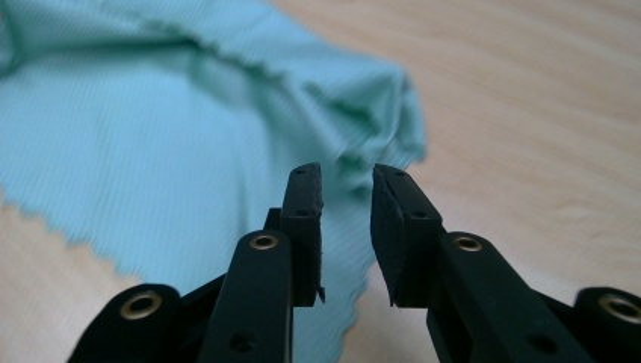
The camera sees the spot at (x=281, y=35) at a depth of 190 mm.
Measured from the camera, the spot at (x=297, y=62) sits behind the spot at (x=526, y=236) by 38 mm.
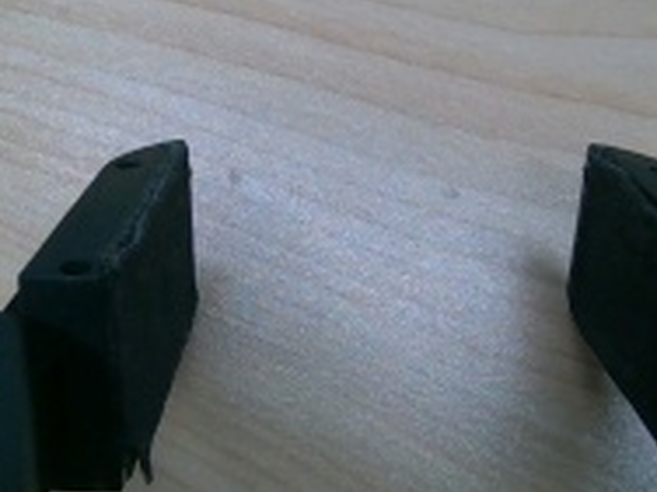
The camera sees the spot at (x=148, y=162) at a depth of 90 mm.
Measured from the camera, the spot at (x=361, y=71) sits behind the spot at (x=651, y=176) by 43 mm.
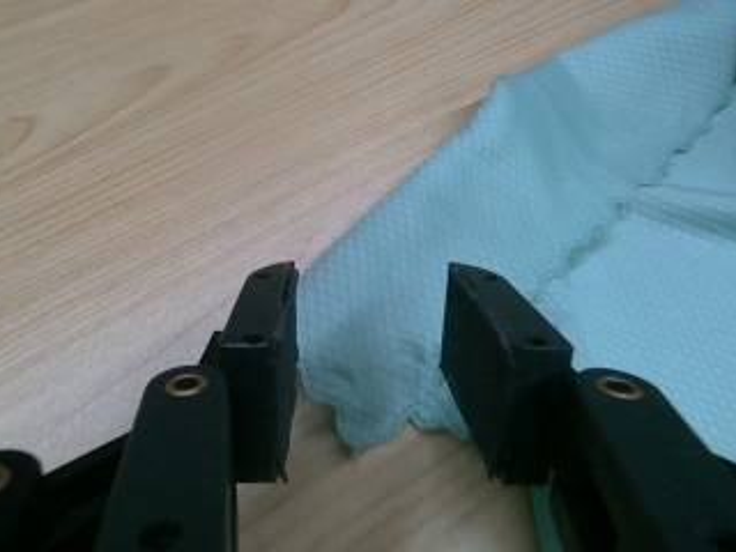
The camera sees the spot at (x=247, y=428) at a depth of 76 mm.
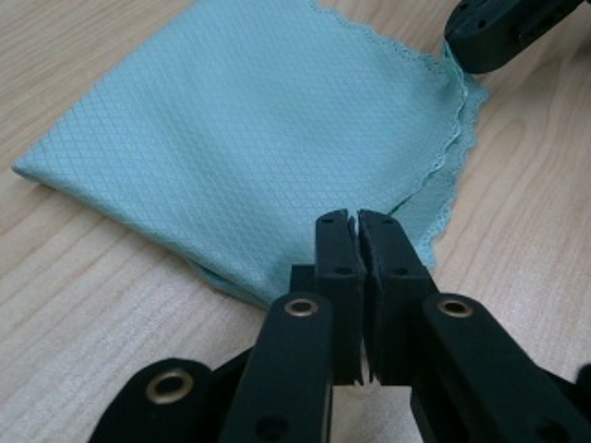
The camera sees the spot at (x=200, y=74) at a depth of 144 mm.
